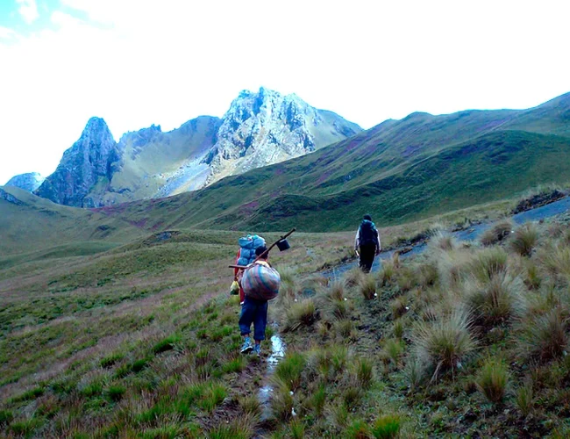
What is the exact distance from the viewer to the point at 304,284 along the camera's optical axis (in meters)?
10.7

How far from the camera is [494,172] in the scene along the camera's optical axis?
64.7 m

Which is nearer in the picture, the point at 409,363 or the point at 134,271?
the point at 409,363

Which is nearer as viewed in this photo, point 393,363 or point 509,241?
point 393,363

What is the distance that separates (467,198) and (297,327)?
202 ft

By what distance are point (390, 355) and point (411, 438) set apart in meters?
1.74

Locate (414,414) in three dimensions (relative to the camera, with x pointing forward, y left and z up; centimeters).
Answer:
(367, -134, -202)

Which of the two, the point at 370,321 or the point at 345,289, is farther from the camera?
the point at 345,289

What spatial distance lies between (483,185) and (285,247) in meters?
65.9

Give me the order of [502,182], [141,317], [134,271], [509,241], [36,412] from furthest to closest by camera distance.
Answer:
[502,182], [134,271], [141,317], [509,241], [36,412]

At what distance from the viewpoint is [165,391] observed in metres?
4.92

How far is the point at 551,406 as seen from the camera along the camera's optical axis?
9.99 ft

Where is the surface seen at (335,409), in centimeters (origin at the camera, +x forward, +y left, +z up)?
(389, -55, -208)

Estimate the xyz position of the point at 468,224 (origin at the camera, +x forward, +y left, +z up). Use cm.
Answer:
(1688, -874, -23)

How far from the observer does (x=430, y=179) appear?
239 feet

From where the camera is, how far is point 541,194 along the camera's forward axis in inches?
725

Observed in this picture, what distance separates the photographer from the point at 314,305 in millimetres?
7520

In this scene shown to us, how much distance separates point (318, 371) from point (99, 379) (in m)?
3.93

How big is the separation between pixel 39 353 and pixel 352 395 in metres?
13.2

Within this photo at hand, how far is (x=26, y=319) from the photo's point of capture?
63.9ft

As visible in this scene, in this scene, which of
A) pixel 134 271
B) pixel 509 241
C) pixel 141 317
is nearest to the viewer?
pixel 509 241

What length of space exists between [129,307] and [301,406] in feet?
50.3

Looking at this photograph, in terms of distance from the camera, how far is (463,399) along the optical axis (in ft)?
11.9
